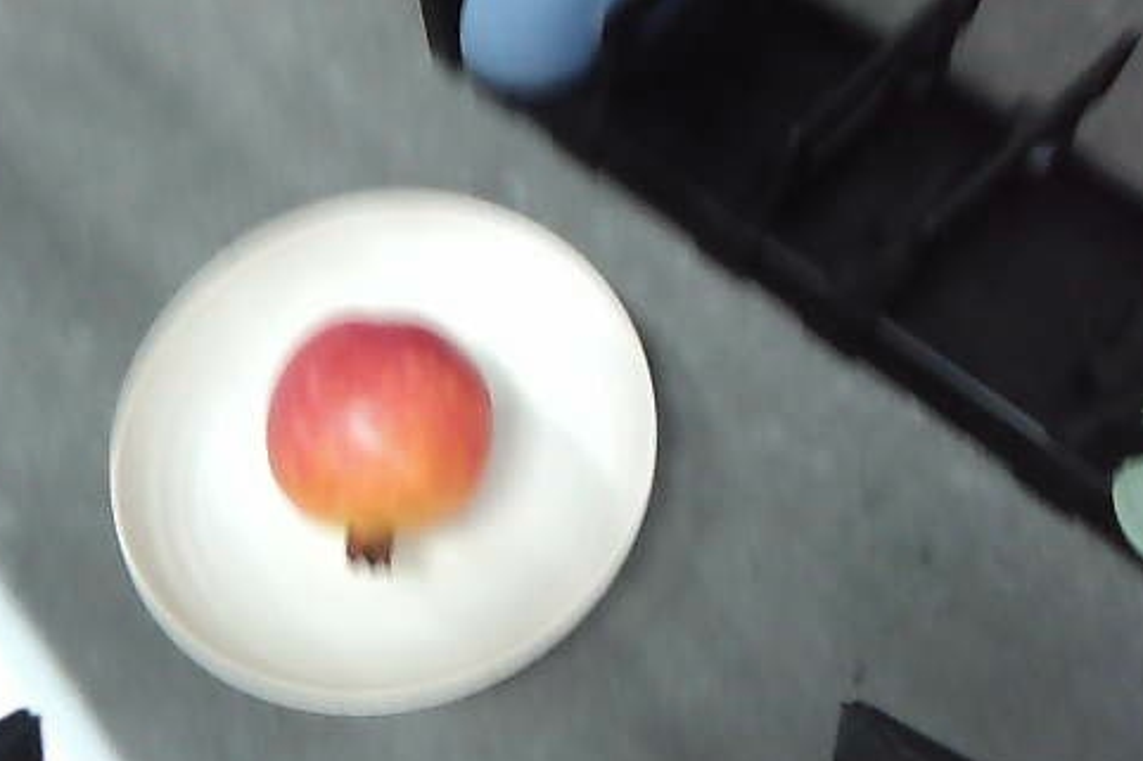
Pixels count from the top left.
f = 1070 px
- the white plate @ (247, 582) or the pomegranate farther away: the white plate
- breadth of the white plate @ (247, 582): 20 cm
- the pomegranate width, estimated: 7 cm
